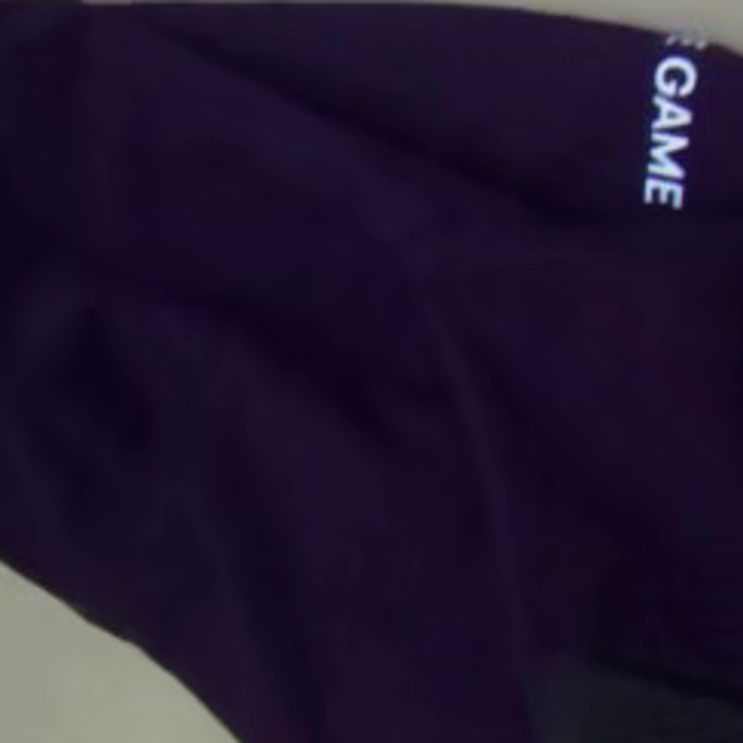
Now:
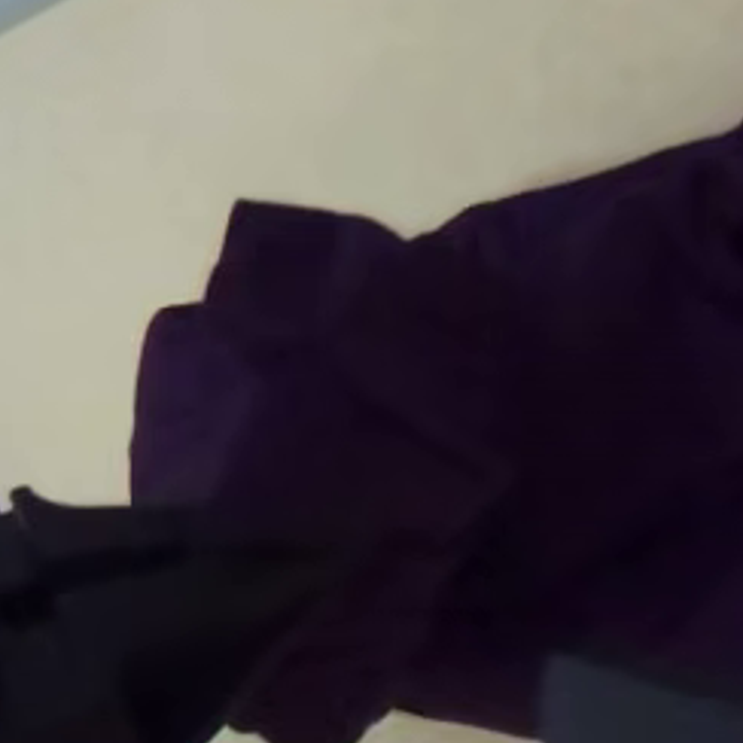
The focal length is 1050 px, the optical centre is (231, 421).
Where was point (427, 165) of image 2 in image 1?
out of view
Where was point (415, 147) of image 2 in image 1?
out of view
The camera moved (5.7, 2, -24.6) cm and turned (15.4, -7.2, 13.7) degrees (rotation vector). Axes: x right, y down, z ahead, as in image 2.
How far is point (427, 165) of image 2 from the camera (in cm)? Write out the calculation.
Match in image 1: out of view, so can't triangulate
Depth by eye ≈ 39.5 cm
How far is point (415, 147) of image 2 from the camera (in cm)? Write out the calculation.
Match in image 1: out of view, so can't triangulate
Depth by eye ≈ 40.0 cm
